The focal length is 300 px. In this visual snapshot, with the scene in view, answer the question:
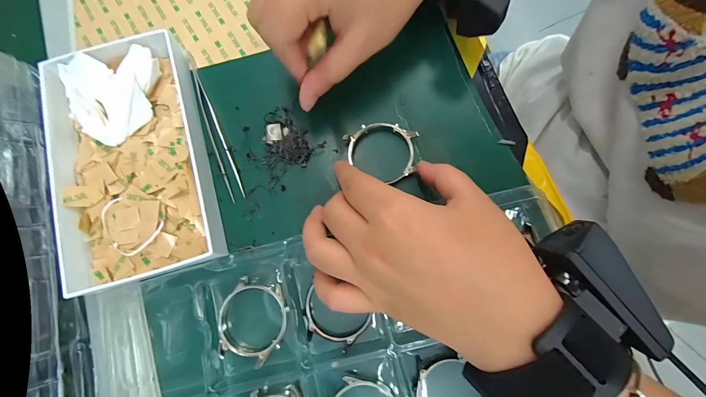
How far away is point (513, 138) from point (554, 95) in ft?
0.435

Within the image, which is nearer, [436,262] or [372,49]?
[436,262]

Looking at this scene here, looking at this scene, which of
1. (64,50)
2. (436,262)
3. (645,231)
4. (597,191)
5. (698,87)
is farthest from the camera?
(64,50)

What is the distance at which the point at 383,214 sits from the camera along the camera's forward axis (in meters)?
0.148

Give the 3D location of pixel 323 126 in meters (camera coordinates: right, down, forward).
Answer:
(-0.023, -0.056, 0.233)

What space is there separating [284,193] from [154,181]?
0.312 ft

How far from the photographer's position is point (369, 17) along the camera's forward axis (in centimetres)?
17.8

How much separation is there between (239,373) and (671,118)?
32.7 cm

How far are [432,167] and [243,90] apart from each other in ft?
0.534

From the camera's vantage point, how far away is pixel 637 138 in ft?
0.710

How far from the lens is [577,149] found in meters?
0.279

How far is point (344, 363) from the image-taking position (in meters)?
0.195

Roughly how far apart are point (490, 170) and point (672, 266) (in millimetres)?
130

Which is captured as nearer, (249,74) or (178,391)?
(178,391)

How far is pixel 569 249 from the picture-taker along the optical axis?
15.3 cm

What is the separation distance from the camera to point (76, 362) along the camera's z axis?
0.197 m

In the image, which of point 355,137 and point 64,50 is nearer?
point 355,137

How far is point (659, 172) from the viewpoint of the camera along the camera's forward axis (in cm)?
19.7

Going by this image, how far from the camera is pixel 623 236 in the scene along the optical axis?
0.238m

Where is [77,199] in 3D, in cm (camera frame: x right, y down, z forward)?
(-19.7, 0.0, 21.5)

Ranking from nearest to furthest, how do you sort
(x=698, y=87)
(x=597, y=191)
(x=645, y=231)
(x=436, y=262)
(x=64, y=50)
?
(x=436, y=262) < (x=698, y=87) < (x=645, y=231) < (x=597, y=191) < (x=64, y=50)

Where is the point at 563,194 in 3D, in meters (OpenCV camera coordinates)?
(0.198, -0.004, 0.283)

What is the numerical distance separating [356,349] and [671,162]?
0.758 feet
